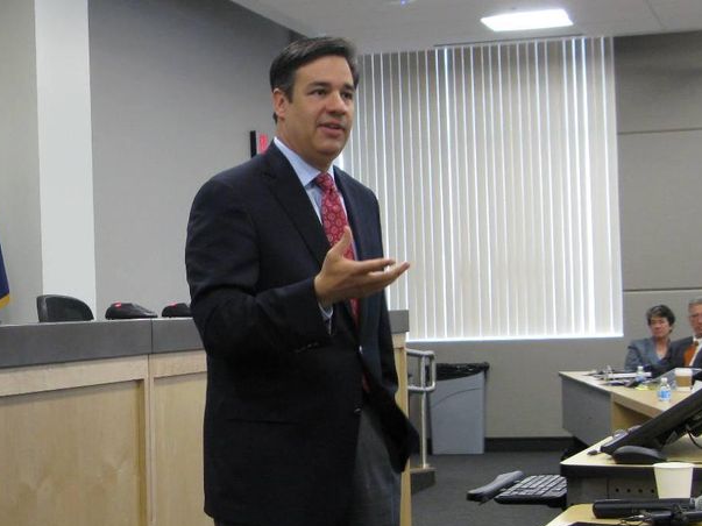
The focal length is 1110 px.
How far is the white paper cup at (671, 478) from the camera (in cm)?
201.0
